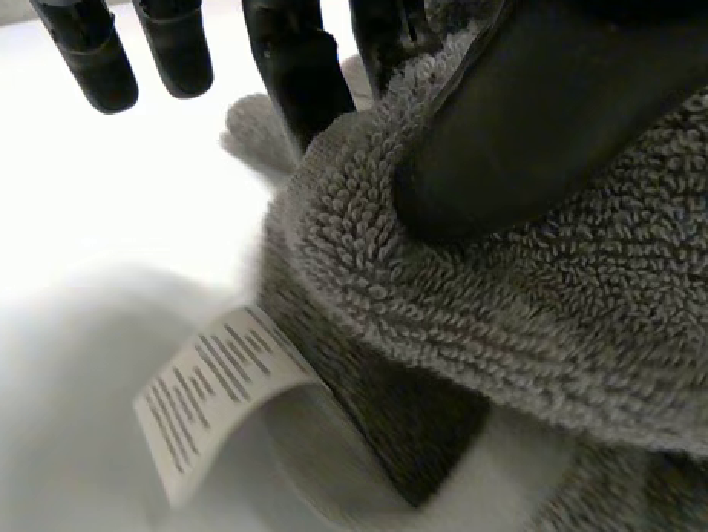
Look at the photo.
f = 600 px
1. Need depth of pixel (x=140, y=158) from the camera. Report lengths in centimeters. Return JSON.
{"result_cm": 33.9}
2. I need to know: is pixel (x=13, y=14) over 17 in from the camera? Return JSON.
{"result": true}
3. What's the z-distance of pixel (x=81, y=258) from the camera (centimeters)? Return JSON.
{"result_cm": 25.6}
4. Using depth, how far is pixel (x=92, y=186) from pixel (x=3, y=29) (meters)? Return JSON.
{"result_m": 0.417}
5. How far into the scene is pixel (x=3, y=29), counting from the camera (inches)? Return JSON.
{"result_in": 23.9}
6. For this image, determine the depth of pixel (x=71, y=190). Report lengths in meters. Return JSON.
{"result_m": 0.307}
